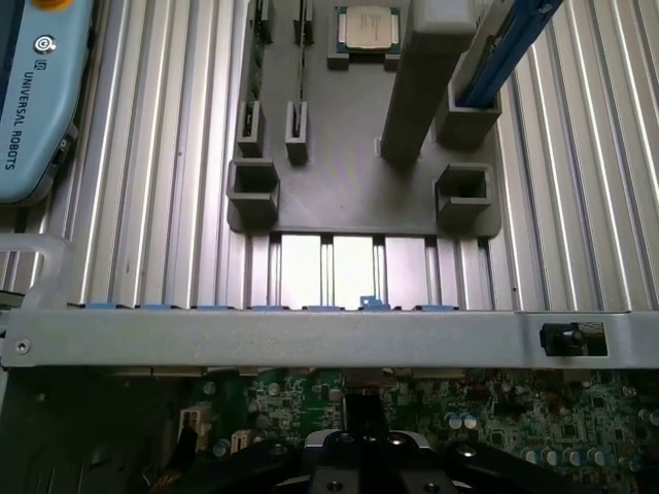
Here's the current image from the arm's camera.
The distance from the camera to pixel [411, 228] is 30.7 cm.
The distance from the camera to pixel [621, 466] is 24.6 cm.
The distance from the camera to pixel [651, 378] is 26.0 cm.
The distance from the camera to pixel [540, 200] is 31.9 cm.
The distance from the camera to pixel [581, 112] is 34.0 cm.
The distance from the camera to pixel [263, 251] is 30.6 cm.
